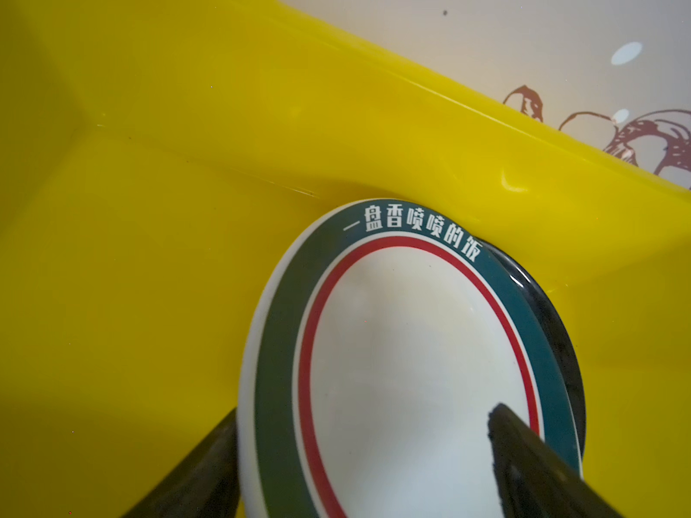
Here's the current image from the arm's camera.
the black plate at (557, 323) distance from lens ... 17.6 centimetres
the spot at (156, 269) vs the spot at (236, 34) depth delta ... 3.9 centimetres
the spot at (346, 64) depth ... 11.5 centimetres
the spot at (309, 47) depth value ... 11.4 centimetres
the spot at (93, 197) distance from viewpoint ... 16.1 centimetres
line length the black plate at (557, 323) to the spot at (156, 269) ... 23.3 centimetres
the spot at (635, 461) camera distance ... 14.5 centimetres
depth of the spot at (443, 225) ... 17.1 centimetres
